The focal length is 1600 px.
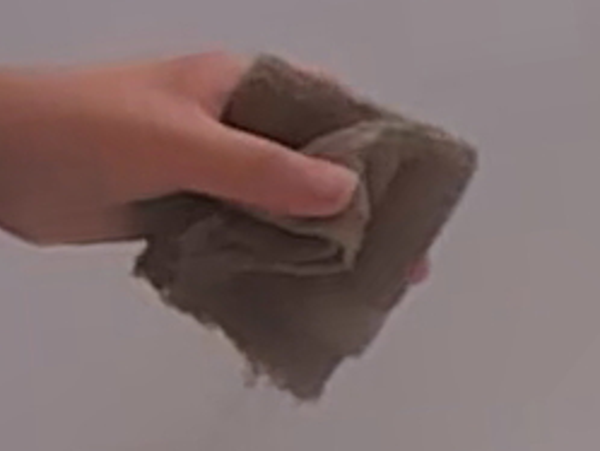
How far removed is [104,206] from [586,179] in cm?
146.6

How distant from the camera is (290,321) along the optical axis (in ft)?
1.725

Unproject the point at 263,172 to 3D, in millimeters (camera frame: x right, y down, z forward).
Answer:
(-11, -16, 492)

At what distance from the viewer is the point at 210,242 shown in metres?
0.520

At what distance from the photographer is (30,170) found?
1.663ft

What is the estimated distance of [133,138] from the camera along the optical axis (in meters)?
0.501

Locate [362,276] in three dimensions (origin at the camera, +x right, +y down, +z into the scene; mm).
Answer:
(20, 16, 518)

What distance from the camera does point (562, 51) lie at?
183.9 cm

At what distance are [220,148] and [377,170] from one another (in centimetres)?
5.1

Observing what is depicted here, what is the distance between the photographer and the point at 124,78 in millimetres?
516

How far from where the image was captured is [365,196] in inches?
19.87

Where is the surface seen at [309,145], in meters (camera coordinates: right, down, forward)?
(0.003, -0.026, 0.514)

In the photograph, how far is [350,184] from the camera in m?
0.490

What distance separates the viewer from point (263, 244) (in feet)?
1.684
